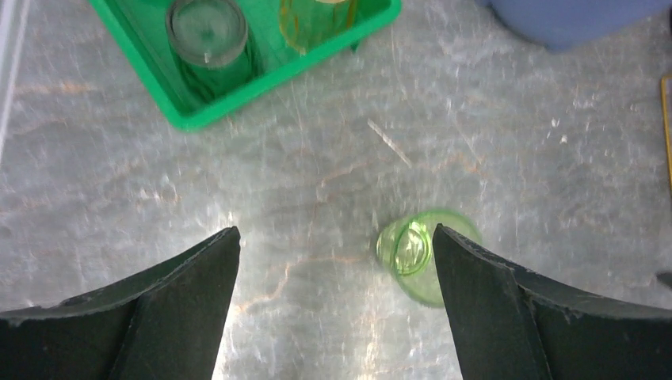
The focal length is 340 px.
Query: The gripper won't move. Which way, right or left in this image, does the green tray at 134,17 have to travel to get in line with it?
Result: right
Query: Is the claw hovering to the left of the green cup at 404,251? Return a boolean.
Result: true
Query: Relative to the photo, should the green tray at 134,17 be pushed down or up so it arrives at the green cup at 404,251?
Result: down
